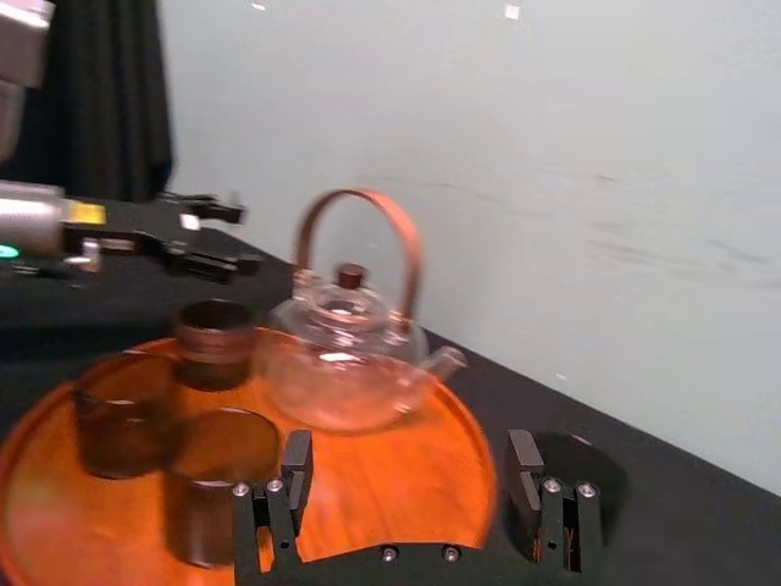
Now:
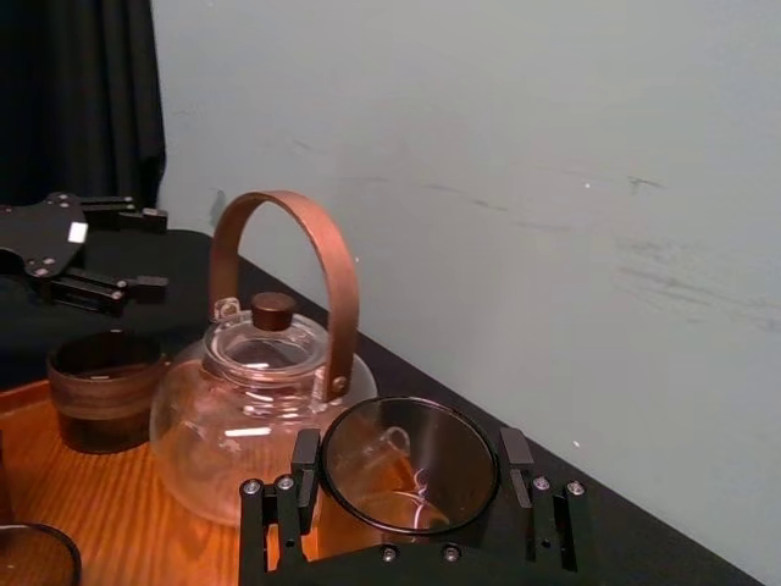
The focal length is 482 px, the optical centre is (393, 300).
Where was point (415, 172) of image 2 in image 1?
[427, 173]
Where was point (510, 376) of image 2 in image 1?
[509, 331]
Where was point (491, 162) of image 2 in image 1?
[491, 165]
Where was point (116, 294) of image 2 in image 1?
[229, 267]
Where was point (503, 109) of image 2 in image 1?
[500, 124]
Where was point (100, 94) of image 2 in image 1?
[116, 103]
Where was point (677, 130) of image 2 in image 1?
[629, 142]
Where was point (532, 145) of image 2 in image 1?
[524, 152]
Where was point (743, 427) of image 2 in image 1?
[679, 350]
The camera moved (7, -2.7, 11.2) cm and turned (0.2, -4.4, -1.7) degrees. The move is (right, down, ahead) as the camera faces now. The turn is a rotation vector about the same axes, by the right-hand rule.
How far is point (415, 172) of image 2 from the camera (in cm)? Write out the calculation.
Same point in image 1: (427, 173)
Lens distortion: small
Corrected for the turn = (427, 173) rotated by (-0.2, 4.4, 1.7) degrees = (468, 175)
Shift in x = 468 - 415 = 53 px
Pixels from centre = 468 - 393 = 75 px
Depth = (focal length * move right - pixels from centre * move ahead) / shift = (482 * 7 - 75 * 11.2) / 53 = (3374 - 840) / 53 = 2534 / 53 = 47.8 cm
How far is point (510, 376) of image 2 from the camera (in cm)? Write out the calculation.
Same point in image 1: (509, 331)
Lens distortion: small
Corrected for the turn = (509, 331) rotated by (-0.2, 4.4, 1.7) degrees = (548, 337)
Shift in y = 337 - 376 = -39 px
Pixels from centre = 337 - 300 = 37 px
Depth = (focal length * move down - pixels from centre * move ahead) / shift = (482 * (-2.7) - 37 * 11.2) / (-39) = (-1301.4 - 414.4) / (-39) = -1715.8 / (-39) = 44.0 cm
